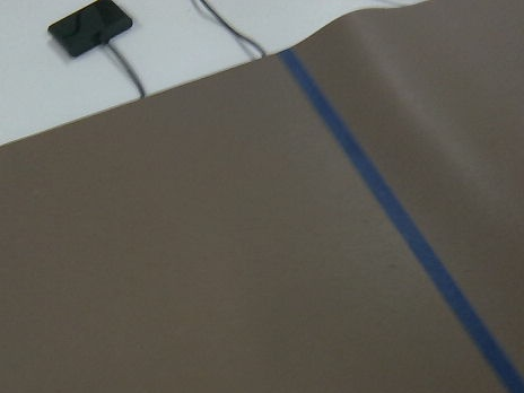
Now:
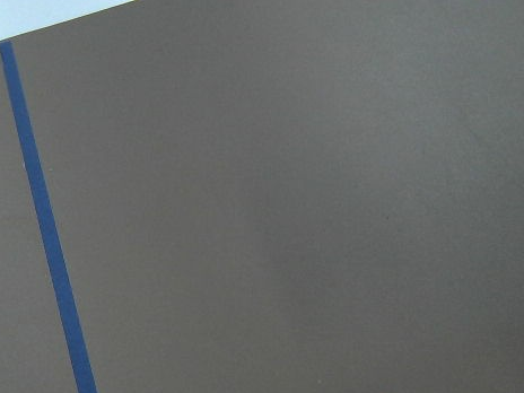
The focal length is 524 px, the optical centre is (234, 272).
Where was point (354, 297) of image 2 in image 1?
out of view
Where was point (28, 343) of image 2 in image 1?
out of view
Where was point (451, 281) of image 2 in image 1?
out of view
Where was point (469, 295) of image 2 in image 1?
out of view
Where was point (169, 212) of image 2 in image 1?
out of view
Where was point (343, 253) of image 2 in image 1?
out of view
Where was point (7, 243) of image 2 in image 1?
out of view
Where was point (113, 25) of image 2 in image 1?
out of view
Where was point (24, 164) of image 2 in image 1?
out of view
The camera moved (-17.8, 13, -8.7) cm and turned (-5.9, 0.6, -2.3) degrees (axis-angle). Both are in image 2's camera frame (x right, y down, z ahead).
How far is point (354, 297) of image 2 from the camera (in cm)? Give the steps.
Same point in image 1: out of view, so can't triangulate
Depth by eye ≈ 31.3 cm
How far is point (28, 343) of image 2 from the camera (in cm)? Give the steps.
Same point in image 1: out of view, so can't triangulate
Depth by eye ≈ 31.4 cm
